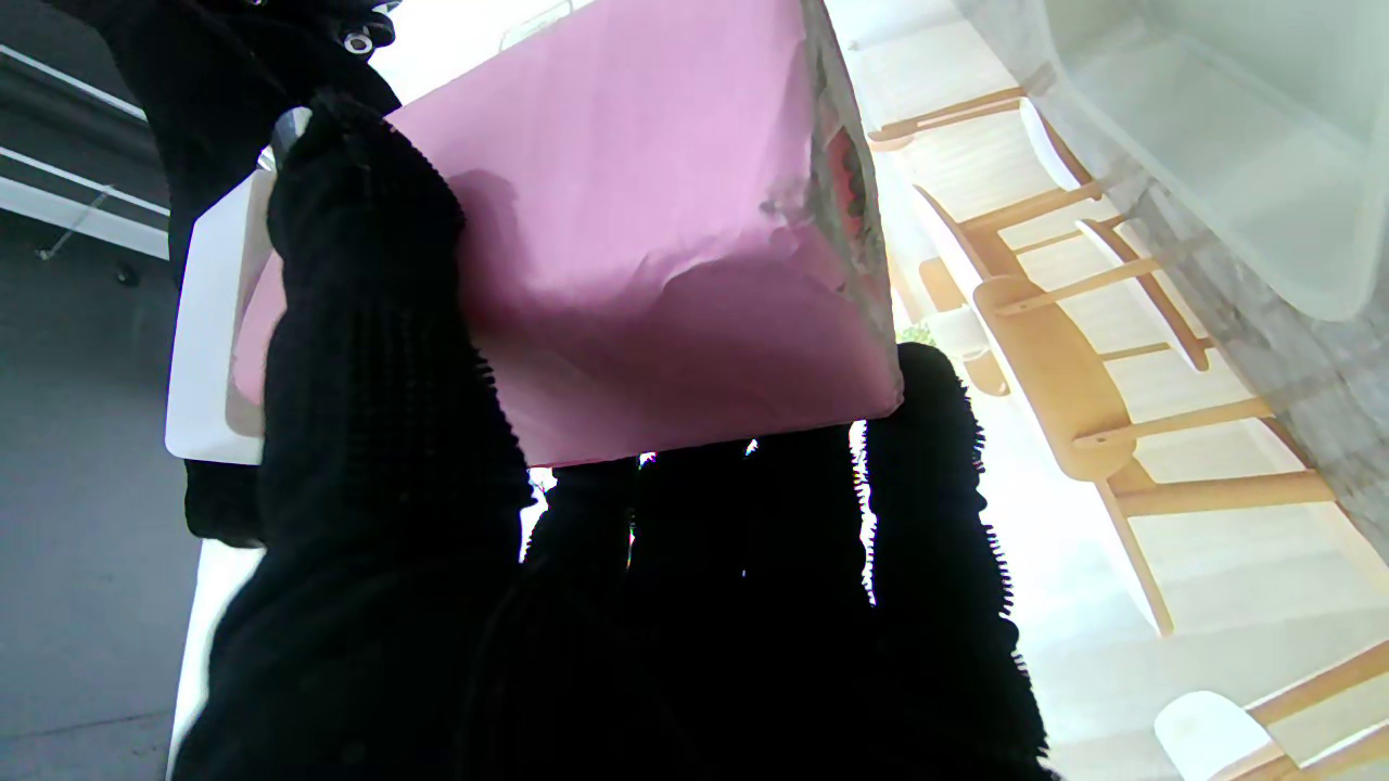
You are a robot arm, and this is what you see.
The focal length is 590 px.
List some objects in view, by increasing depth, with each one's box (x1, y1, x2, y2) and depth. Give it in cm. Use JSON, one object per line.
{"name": "white plastic container", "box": [1034, 0, 1389, 320], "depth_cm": 23.0}
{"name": "wooden chair", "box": [973, 276, 1334, 636], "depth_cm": 39.4}
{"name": "wooden chair", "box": [916, 185, 1211, 371], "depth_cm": 50.4}
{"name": "wooden chair", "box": [867, 87, 1094, 191], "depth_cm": 51.6}

